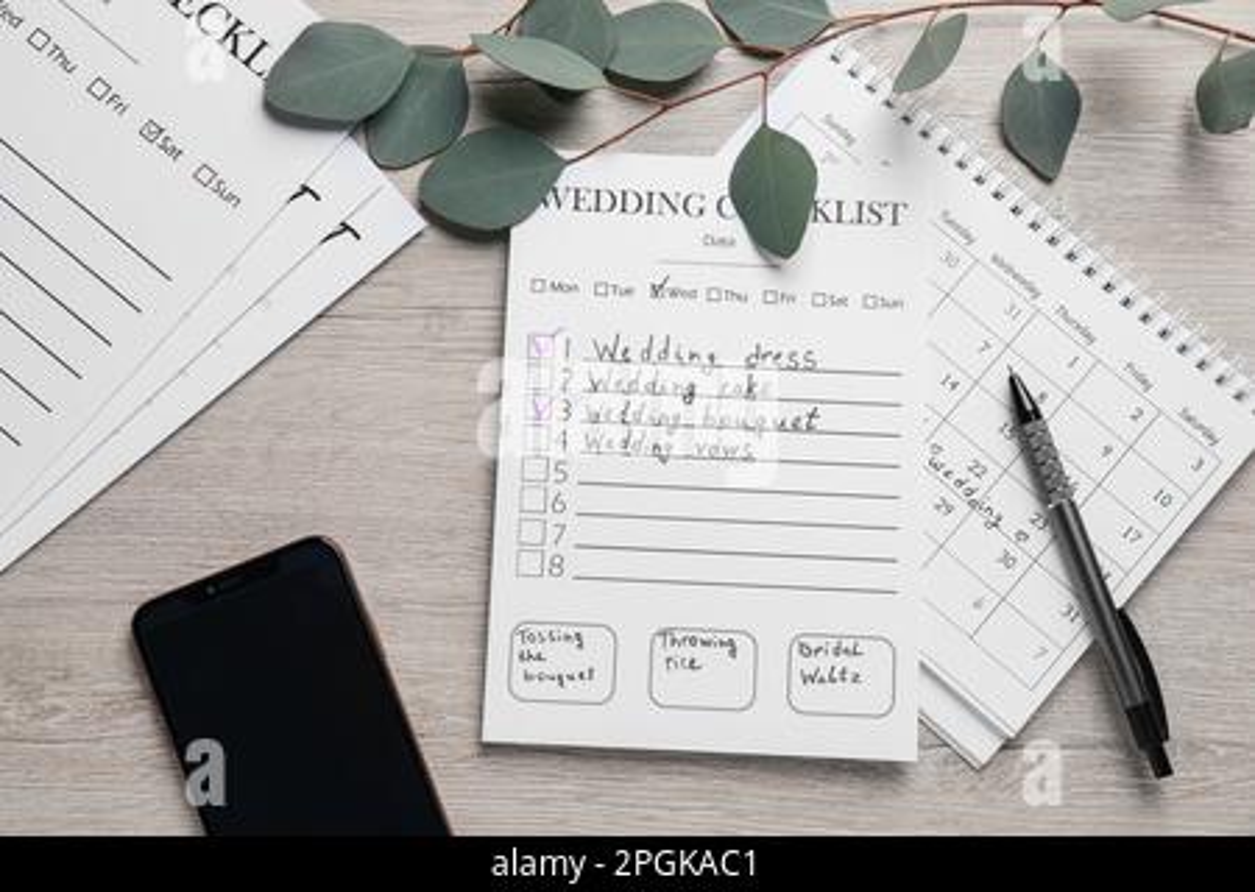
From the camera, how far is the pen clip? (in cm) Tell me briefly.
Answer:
Its depth is about 89.4 centimetres.
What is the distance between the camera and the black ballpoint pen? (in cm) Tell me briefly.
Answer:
Around 89.4 centimetres.
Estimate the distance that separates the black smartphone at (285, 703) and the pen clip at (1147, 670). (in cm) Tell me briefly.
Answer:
Estimated: 29.4 centimetres.
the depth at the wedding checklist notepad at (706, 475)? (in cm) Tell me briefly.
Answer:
90.7 centimetres or so.
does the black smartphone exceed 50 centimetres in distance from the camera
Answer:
yes
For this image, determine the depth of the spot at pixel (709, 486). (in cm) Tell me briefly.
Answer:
90.6 centimetres or so.
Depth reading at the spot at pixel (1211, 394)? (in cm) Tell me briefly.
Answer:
91.2 centimetres, roughly.
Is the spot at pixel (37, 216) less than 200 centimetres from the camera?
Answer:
yes
